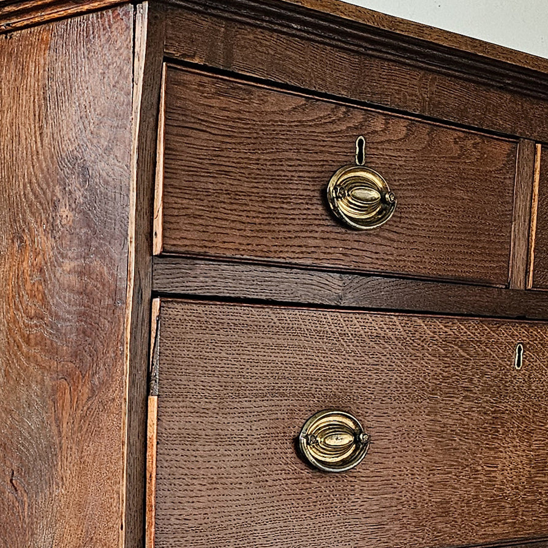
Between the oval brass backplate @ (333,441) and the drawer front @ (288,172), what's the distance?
about 29 cm
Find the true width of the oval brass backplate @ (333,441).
about 7 cm
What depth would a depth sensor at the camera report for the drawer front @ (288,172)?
about 177 cm
